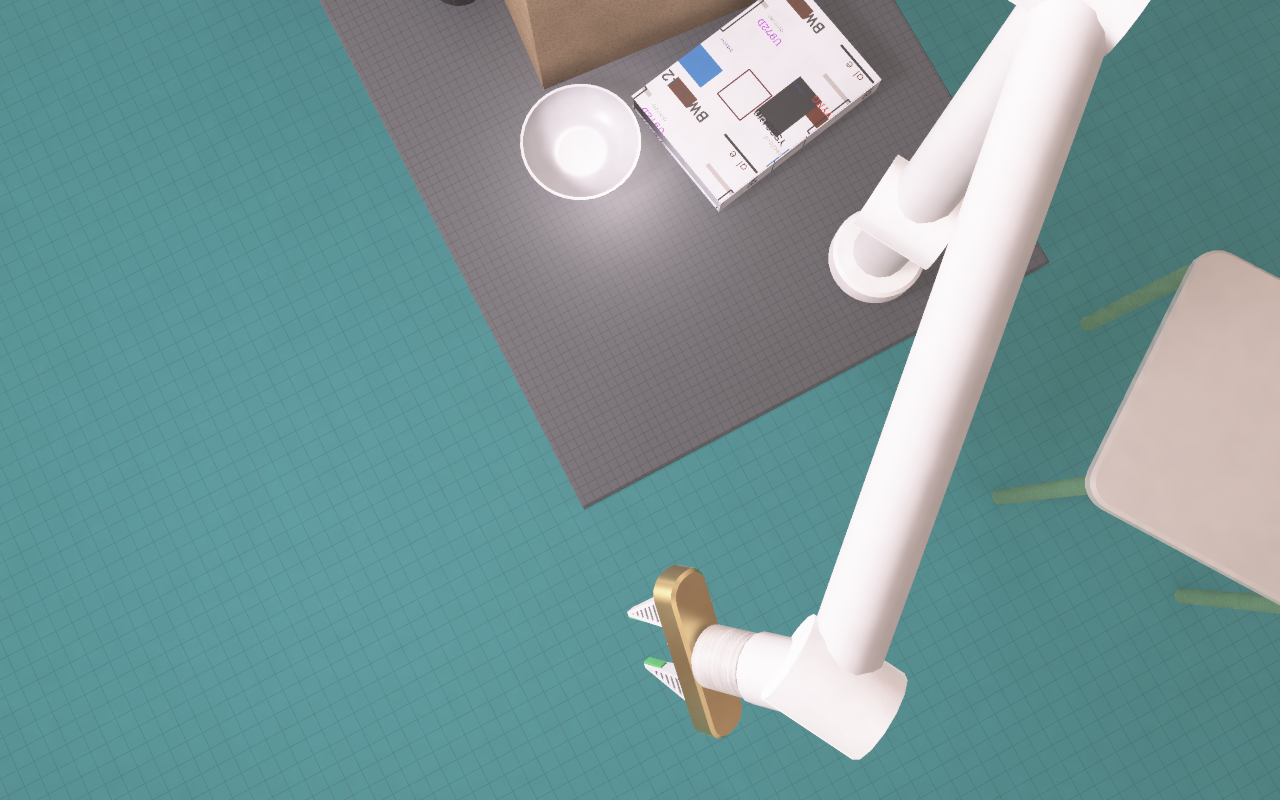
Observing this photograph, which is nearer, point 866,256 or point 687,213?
point 866,256

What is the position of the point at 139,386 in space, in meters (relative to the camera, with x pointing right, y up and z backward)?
(-0.953, 0.026, -2.084)

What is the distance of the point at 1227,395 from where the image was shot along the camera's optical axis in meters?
1.625

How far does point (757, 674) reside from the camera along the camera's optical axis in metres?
0.833

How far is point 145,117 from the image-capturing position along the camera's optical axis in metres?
2.154

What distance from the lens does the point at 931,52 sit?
85.78 inches

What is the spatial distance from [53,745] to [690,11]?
1743mm

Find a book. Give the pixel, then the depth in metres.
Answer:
(754, 95), 1.172 metres

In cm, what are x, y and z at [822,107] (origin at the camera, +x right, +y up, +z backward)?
(19.5, 31.3, -117.0)

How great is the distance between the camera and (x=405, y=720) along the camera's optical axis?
78.90 inches

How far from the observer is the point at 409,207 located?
2.132 meters

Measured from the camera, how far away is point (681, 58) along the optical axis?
1177 millimetres

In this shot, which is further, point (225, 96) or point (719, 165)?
point (225, 96)

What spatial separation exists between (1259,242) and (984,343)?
170.3cm

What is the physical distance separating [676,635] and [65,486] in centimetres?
161.6

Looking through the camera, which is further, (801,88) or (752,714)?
(752,714)

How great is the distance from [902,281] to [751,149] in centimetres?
21.2

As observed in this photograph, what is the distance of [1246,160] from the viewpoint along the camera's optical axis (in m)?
2.152
